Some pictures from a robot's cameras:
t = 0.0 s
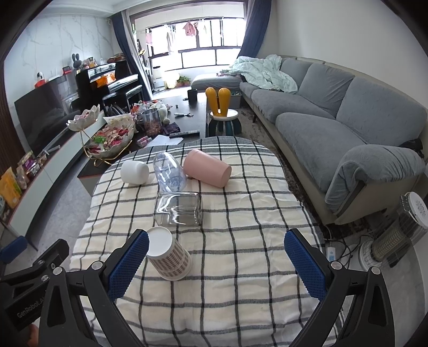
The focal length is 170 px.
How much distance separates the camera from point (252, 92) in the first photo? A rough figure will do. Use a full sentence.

The distance from the camera to point (252, 92) in the first photo is 1.61 meters.

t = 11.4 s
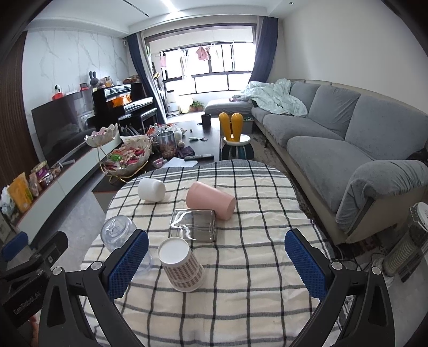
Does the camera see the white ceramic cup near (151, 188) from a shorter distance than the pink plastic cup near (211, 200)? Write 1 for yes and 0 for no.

0

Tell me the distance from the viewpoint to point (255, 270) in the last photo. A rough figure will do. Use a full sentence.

The depth of point (255, 270) in the last photo is 0.28 meters.

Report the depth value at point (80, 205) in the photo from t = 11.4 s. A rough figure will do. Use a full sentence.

Point (80, 205) in the photo from t = 11.4 s lies at roughly 1.27 meters from the camera.

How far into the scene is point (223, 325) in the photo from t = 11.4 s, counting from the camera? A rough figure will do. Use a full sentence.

By my estimate, point (223, 325) in the photo from t = 11.4 s is 0.19 meters from the camera.

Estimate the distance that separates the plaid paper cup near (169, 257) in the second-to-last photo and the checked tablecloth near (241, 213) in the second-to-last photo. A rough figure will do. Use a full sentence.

Measured point to point, the plaid paper cup near (169, 257) in the second-to-last photo and the checked tablecloth near (241, 213) in the second-to-last photo are 0.19 meters apart.

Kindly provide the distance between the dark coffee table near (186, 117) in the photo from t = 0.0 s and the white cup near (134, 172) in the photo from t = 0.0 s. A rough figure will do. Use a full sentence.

The distance of the dark coffee table near (186, 117) in the photo from t = 0.0 s from the white cup near (134, 172) in the photo from t = 0.0 s is about 0.73 meters.

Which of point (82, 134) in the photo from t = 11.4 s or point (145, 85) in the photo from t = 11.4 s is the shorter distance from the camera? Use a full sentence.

Out of point (82, 134) in the photo from t = 11.4 s and point (145, 85) in the photo from t = 11.4 s, closest to the camera is point (82, 134) in the photo from t = 11.4 s.

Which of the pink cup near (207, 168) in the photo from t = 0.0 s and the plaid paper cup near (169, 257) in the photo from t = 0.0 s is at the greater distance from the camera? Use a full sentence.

Of the pink cup near (207, 168) in the photo from t = 0.0 s and the plaid paper cup near (169, 257) in the photo from t = 0.0 s, the camera is farther from the pink cup.

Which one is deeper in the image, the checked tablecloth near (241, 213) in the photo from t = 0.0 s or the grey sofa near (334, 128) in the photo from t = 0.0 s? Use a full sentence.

Comparing the grey sofa near (334, 128) in the photo from t = 0.0 s with the checked tablecloth near (241, 213) in the photo from t = 0.0 s, the object at greater depth is the grey sofa.

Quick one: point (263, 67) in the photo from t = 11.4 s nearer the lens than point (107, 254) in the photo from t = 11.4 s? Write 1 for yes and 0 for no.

0

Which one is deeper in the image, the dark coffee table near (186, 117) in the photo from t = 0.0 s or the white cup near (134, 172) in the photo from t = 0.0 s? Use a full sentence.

Given the white cup near (134, 172) in the photo from t = 0.0 s and the dark coffee table near (186, 117) in the photo from t = 0.0 s, the farther one from the lens is the dark coffee table.

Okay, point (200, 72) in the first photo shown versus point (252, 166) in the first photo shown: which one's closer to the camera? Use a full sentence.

Checking point (200, 72) in the first photo shown against point (252, 166) in the first photo shown, the one with less depth is point (252, 166) in the first photo shown.

